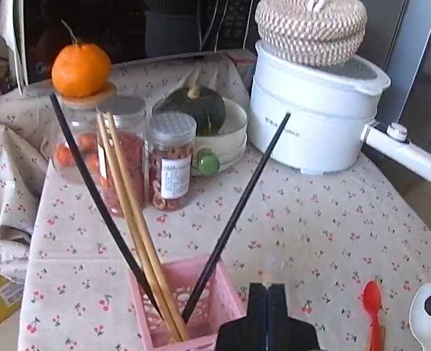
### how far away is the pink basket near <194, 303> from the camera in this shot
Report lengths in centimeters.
25.9

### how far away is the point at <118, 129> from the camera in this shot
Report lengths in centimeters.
34.9

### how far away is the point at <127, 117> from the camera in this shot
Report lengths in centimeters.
34.7

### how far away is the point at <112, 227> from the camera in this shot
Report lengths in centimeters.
22.0

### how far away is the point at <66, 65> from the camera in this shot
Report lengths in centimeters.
38.2

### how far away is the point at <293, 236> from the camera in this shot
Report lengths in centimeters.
42.9

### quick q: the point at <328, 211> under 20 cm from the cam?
No

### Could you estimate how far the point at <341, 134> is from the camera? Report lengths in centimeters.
49.1

